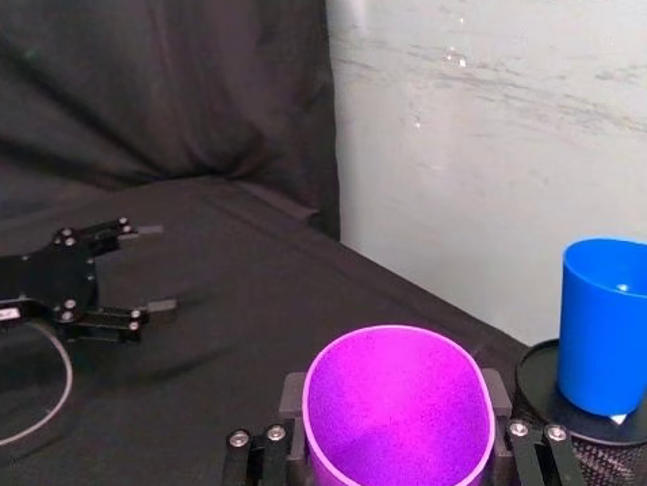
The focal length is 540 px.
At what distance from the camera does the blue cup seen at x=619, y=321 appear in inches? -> 9.8
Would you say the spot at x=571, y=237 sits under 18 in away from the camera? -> No
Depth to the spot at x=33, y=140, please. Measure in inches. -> 28.6
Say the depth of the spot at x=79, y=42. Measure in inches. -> 27.5
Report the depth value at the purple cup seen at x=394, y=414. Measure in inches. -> 6.7
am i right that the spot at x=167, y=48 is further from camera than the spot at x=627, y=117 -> Yes
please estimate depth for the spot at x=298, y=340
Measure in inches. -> 19.8
